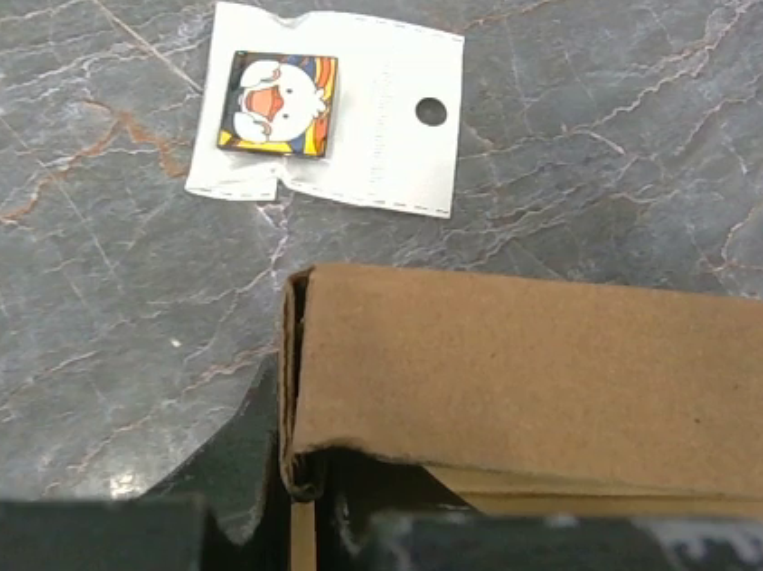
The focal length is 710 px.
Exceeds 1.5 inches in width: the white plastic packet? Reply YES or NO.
YES
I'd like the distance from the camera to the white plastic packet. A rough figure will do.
7 inches
